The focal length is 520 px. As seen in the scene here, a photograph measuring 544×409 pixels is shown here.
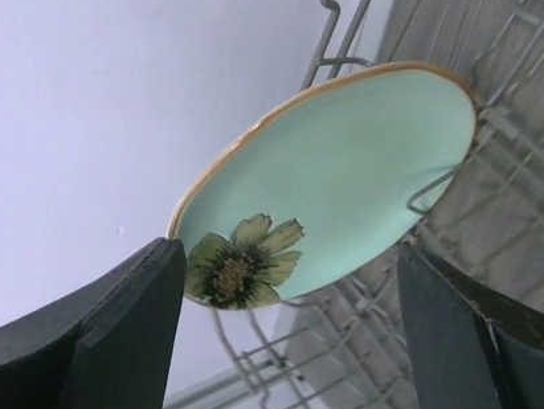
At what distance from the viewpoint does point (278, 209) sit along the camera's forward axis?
0.297 m

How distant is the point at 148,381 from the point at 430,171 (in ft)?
0.831

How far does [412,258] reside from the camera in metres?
0.129

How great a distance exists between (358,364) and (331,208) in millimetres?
204

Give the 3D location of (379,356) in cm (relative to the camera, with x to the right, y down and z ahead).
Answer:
(9.1, 12.8, 43.8)

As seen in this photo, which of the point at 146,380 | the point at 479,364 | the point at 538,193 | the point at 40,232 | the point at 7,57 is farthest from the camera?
the point at 40,232

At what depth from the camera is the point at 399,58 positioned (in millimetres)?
363

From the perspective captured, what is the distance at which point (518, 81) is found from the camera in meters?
0.295

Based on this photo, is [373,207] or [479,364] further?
[373,207]

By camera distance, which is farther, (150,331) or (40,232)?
(40,232)

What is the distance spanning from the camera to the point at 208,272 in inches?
11.89

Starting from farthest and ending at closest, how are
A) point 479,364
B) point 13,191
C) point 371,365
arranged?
point 371,365, point 13,191, point 479,364

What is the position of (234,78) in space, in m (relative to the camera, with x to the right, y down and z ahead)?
(-0.026, -0.090, 0.371)

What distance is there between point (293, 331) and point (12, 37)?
1.219 ft

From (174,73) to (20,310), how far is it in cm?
20.2

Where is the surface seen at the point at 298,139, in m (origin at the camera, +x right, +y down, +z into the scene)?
(0.014, -0.033, 0.262)

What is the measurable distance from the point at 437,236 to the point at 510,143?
0.288 feet

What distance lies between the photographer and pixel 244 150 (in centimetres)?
25.0

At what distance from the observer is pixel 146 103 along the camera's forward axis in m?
0.343

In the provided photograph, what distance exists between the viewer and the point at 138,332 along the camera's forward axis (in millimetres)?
108

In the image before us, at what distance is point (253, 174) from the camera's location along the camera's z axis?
10.50 inches

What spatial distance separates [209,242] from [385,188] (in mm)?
115

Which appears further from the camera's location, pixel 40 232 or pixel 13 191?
pixel 40 232
